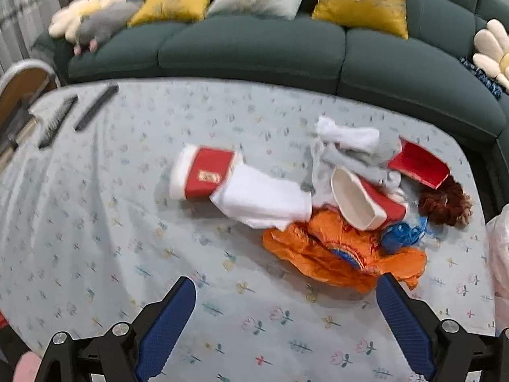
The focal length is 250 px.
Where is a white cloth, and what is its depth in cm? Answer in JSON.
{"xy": [261, 201], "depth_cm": 26.0}
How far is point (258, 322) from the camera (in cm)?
23.4
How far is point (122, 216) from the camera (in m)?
0.285
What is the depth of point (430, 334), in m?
0.069
